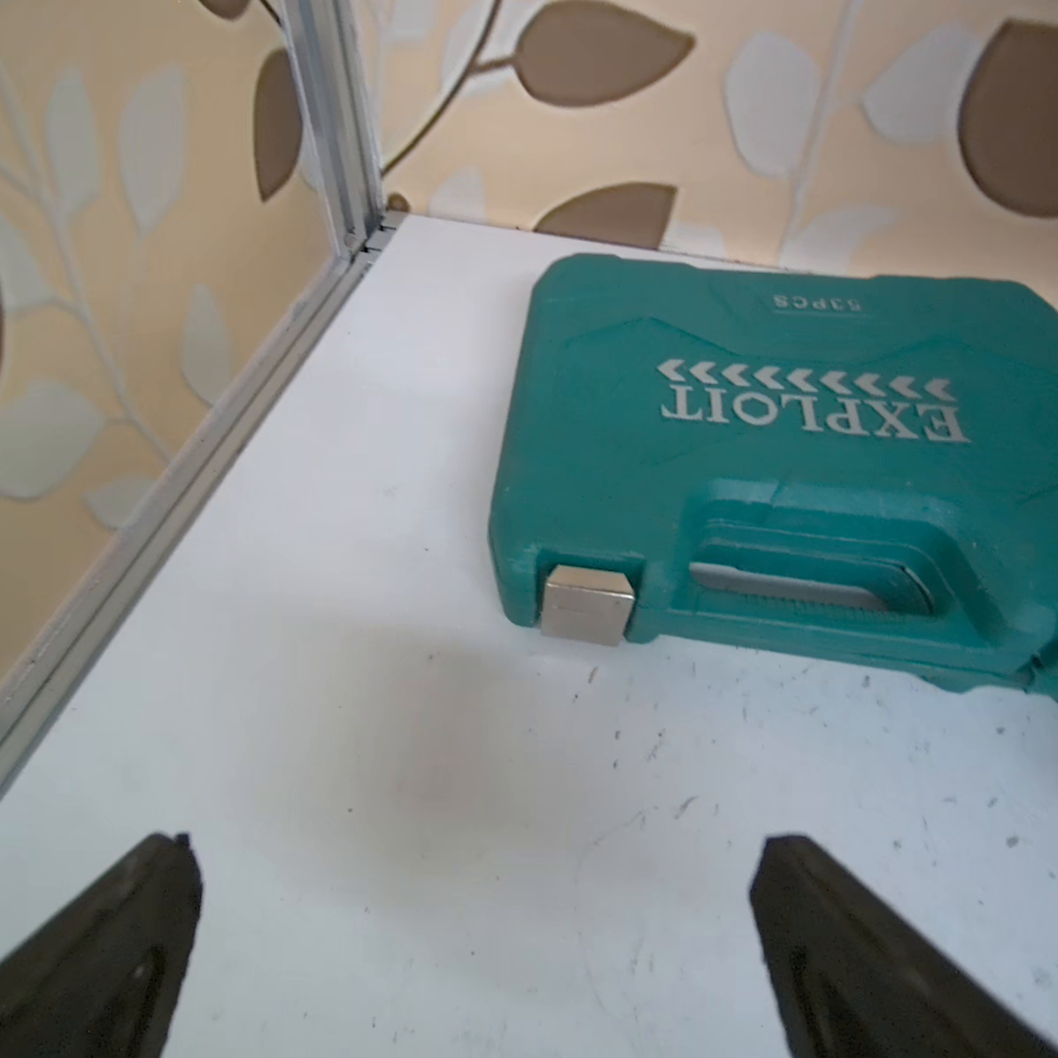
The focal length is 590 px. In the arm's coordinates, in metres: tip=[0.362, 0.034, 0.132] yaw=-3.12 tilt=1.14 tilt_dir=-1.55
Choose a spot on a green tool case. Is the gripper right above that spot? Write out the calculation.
Green tool case: pixel (826, 459)
Spot straight below the gripper: (483, 948)
Offset right in the picture ≈ 0.133 m
Offset up in the picture ≈ 0.141 m
Picture right, in the arm's axes = (cos(yaw), sin(yaw)) = (cos(-3.12), sin(-3.12)) = (-1.000, -0.022)
Picture up, in the arm's axes = (-sin(yaw), cos(yaw)) = (0.022, -1.000)
Move = offset right × picture right + offset up × picture up = 0.133 × (-1.000, -0.022) + 0.141 × (0.022, -1.000) = (-0.130, -0.144) m
Target = tip + move = (0.362, 0.034) + (-0.130, -0.144) = (0.232, -0.110) m
Distance to move = √((-0.130)² + (-0.144)²) = 0.194 m
Lined up (within 0.02 m)? 0.194 ≥ 0.02, so no
